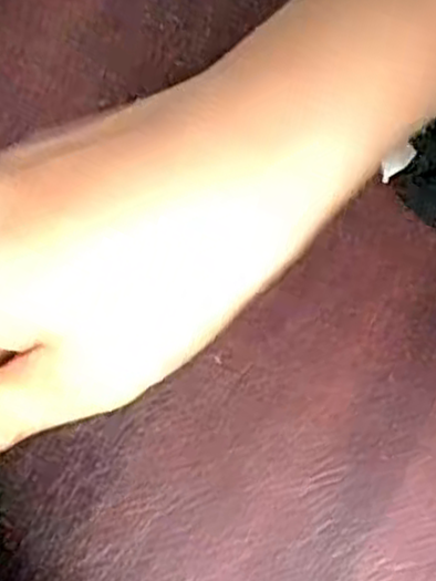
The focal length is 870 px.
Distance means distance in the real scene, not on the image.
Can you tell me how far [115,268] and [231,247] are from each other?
0.090 ft

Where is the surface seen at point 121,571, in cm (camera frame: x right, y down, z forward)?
(-3.2, 9.4, 30.2)

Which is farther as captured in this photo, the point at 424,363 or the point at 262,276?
the point at 424,363

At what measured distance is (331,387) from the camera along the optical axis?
311 millimetres

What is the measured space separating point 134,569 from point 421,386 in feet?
0.38

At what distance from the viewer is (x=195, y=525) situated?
11.94 inches

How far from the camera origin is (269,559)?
294mm

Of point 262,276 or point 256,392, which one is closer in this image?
point 262,276

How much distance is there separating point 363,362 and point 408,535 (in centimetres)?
6.1

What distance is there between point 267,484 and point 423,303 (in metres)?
0.09

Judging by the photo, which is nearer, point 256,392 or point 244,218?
point 244,218

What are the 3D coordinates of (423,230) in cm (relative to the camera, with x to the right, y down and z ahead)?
(7.6, -2.2, 31.8)

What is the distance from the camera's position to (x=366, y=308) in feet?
1.03

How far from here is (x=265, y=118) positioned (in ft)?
0.69

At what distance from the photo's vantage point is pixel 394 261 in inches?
12.51

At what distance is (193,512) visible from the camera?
30.5 cm

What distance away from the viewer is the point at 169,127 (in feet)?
0.72

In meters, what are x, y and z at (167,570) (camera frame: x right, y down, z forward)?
(-0.016, 0.093, 0.299)

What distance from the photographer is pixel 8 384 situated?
0.22 meters

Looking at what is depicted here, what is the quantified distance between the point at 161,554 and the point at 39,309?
5.03 inches

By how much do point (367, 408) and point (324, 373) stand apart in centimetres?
2.0
